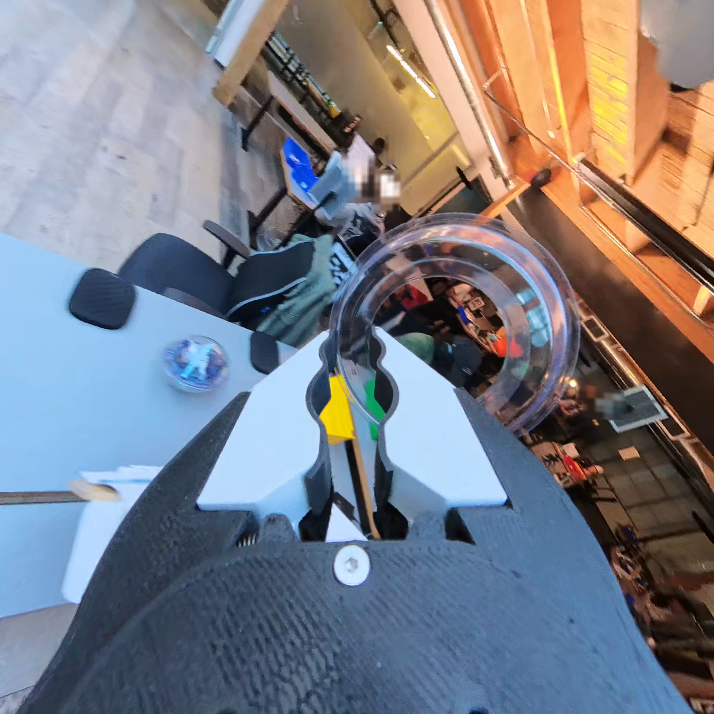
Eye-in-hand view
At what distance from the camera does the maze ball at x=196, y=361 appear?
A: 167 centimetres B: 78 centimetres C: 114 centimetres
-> B: 78 centimetres
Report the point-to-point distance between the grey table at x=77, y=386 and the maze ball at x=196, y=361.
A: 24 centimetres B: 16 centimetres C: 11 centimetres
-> A: 24 centimetres
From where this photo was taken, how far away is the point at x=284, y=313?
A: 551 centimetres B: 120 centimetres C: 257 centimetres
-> B: 120 centimetres
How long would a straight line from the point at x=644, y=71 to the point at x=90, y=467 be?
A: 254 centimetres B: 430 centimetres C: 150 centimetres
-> B: 430 centimetres
